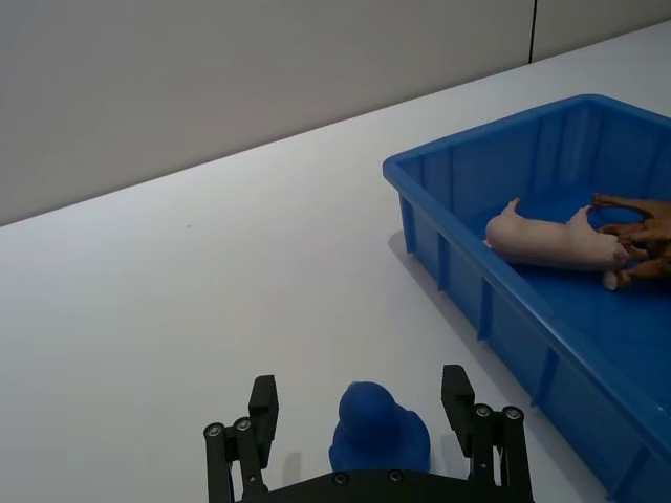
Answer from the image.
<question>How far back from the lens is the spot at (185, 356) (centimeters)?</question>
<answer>26.7 cm</answer>
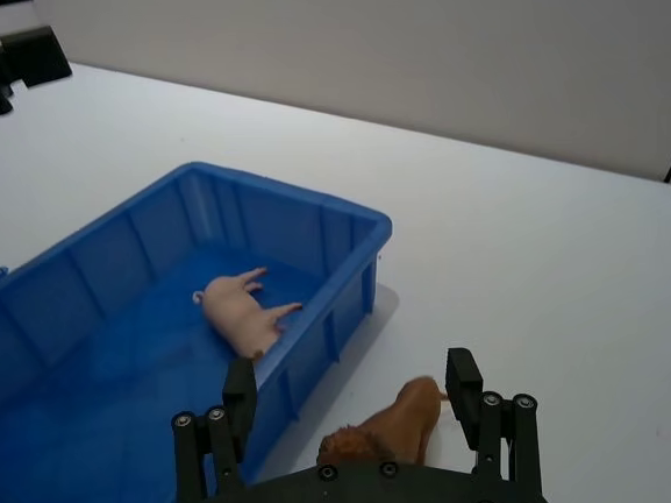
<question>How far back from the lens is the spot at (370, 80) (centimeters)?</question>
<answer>54.6 cm</answer>
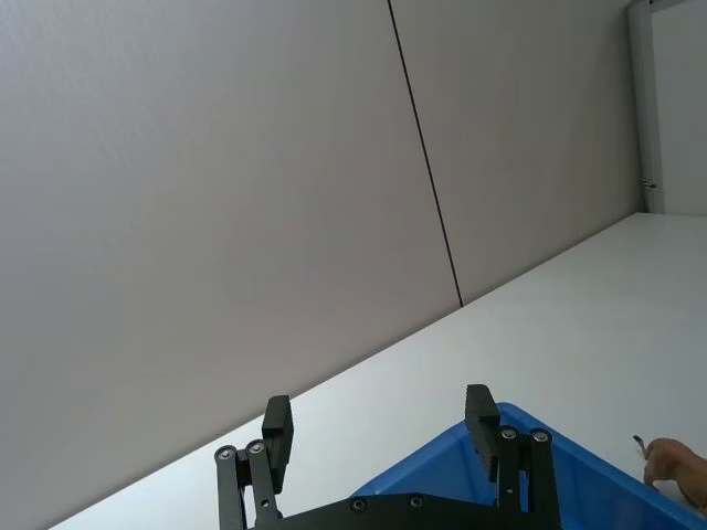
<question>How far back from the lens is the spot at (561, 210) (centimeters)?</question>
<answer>72.1 cm</answer>
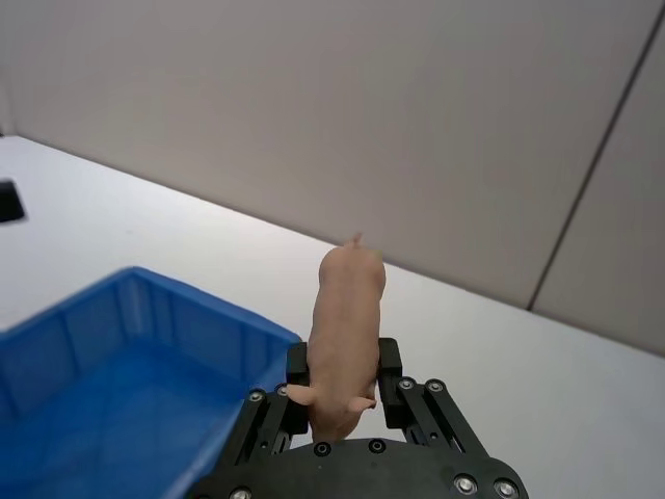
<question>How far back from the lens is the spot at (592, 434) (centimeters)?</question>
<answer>34.9 cm</answer>
